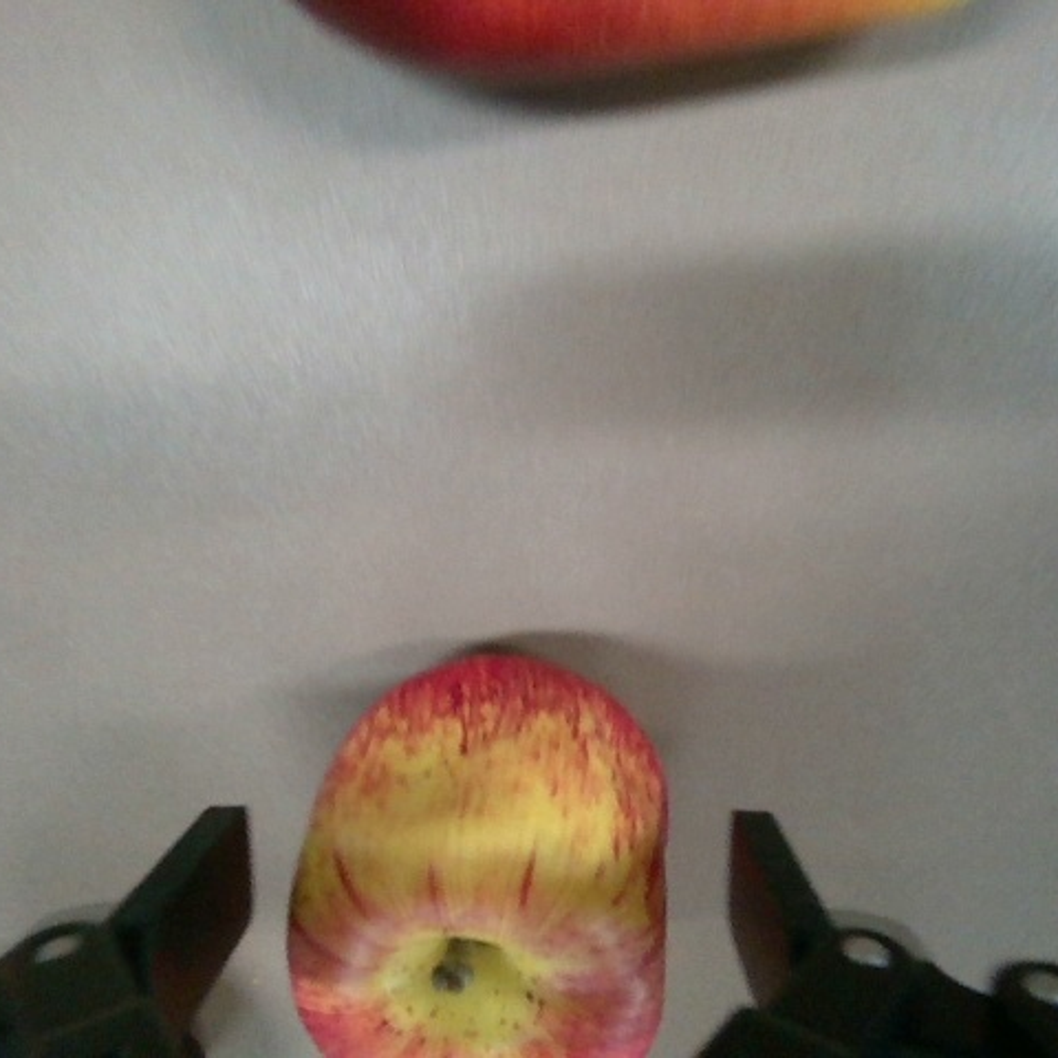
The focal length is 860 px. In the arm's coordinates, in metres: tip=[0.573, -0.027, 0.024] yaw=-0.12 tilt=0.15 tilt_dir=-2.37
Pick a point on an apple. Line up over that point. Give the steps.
Apple: pixel (474, 873)
Spot straight below the gripper: (488, 861)
Gap right in the picture ≈ 0.005 m
Gap up in the picture ≈ 0.021 m
Picture right, in the arm's axes = (cos(yaw), sin(yaw)) = (cos(-0.12), sin(-0.12)) = (0.993, -0.120)
Picture up, in the arm's axes = (-sin(yaw), cos(yaw)) = (0.120, 0.993)
Move = gap right · picture right + gap up · picture up = 0.005 · (0.993, -0.120) + 0.021 · (0.120, 0.993) = (0.007, 0.020) m
New position = tip + move = (0.573, -0.027) + (0.007, 0.020) = (0.580, -0.007) m
Length of the move = √(0.007² + 0.020²) = 0.021 m
Lined up before the move (within 0.02 m)? 0.021 ≥ 0.02, so no
